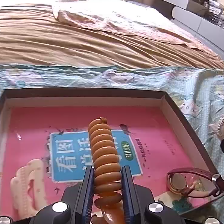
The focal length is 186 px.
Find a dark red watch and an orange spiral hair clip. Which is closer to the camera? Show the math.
Dark red watch: pixel (194, 183), depth ≈ 25.3 cm
Orange spiral hair clip: pixel (104, 159), depth ≈ 11.5 cm
Depths: 11.5 < 25.3
Closer: orange spiral hair clip
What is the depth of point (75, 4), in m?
1.006
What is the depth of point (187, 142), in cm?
29.5
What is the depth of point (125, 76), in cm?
42.1
